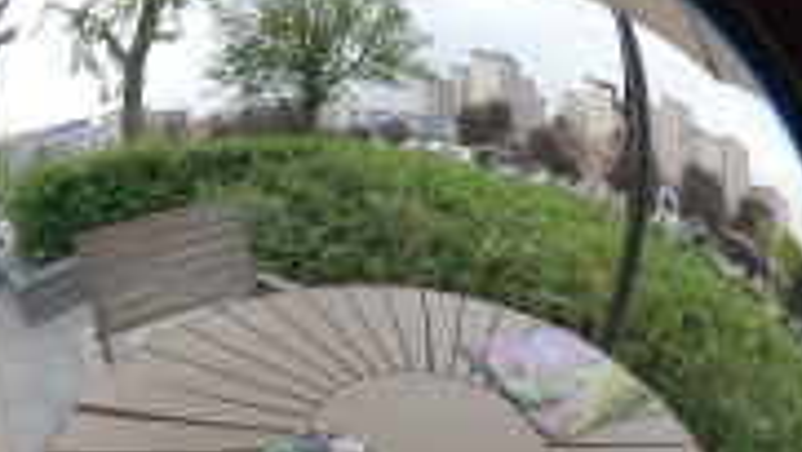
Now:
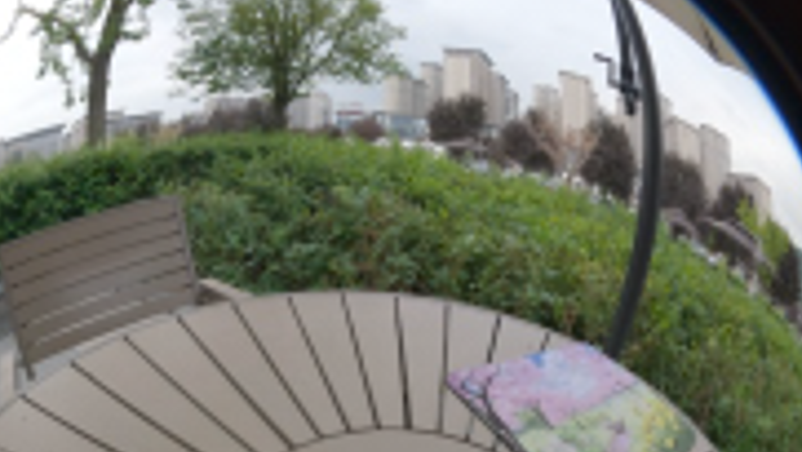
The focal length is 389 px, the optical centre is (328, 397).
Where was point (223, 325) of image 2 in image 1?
[299, 306]
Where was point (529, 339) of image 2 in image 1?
[521, 324]
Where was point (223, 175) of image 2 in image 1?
[261, 176]
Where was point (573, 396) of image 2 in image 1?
[548, 361]
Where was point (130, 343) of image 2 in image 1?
[229, 315]
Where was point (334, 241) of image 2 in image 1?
[366, 244]
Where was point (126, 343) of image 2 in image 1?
[225, 315]
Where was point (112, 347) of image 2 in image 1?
[215, 317]
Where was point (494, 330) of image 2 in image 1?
[494, 317]
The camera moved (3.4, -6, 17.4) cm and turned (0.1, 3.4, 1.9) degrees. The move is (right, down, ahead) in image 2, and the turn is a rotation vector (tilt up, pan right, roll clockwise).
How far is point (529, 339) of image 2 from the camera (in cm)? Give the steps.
Match in image 1: (521, 324)
Lens distortion: too large to triangulate
Depth ≈ 45.4 cm
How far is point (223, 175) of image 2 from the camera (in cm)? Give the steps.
Match in image 1: (261, 176)
Lens distortion: too large to triangulate
Depth ≈ 260.9 cm
